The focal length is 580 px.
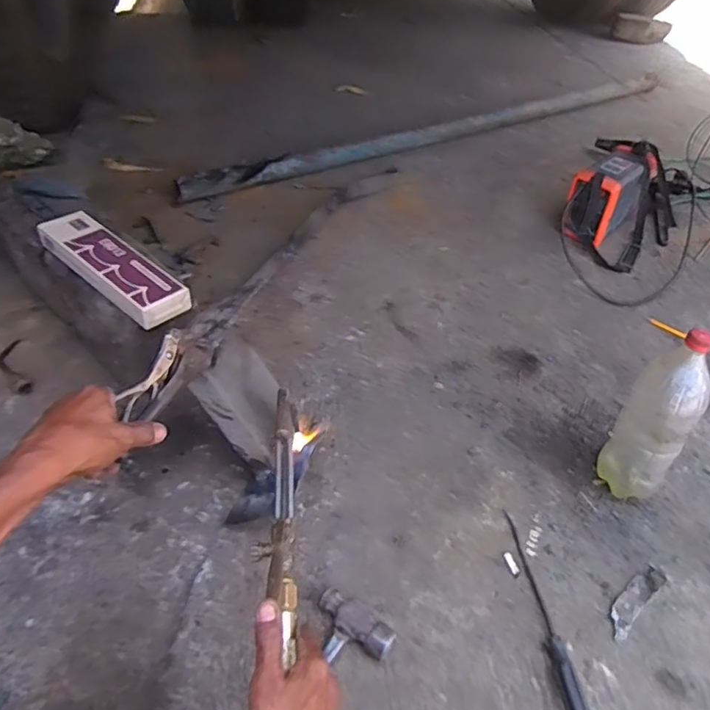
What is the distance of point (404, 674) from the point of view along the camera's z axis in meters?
0.73

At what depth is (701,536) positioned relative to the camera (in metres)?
0.82

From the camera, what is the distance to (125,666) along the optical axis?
72.2cm

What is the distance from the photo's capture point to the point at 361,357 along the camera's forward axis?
1044 millimetres

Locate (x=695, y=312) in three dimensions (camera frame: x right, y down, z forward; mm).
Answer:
(701, -88, 1137)

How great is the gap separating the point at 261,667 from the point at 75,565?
0.40m

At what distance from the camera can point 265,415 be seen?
0.80 meters

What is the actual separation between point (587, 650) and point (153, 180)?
132.6 centimetres

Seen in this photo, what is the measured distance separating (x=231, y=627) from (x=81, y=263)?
1.890ft

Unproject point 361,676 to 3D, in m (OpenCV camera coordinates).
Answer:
(0.010, 0.391, 0.722)

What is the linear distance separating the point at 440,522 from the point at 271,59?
1663 mm

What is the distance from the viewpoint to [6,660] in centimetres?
71.8

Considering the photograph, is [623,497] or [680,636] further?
[623,497]

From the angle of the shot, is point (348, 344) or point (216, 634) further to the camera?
point (348, 344)

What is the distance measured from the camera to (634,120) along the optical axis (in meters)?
1.85

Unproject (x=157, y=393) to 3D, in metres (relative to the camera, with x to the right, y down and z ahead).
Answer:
(-0.213, 0.040, 0.642)

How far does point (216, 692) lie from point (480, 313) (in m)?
0.76

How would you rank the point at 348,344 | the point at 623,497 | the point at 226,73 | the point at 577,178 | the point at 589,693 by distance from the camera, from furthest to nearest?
the point at 226,73, the point at 577,178, the point at 348,344, the point at 623,497, the point at 589,693

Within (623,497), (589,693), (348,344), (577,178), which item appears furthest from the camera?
(577,178)

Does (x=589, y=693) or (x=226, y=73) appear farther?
(x=226, y=73)

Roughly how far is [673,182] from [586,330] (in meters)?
0.59

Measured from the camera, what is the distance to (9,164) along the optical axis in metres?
1.38

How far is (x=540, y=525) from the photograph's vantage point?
844mm
